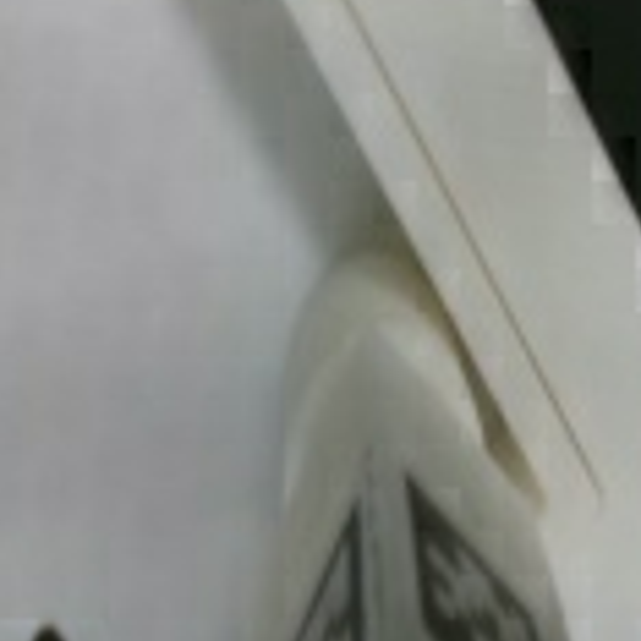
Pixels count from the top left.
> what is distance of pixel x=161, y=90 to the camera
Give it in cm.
approximately 15.5 cm
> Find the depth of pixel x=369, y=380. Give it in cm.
approximately 11.6 cm
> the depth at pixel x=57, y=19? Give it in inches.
approximately 6.0 in
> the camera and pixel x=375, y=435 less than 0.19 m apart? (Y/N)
Y
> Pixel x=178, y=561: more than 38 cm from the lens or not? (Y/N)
N
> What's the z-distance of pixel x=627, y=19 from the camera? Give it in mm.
approximately 156 mm
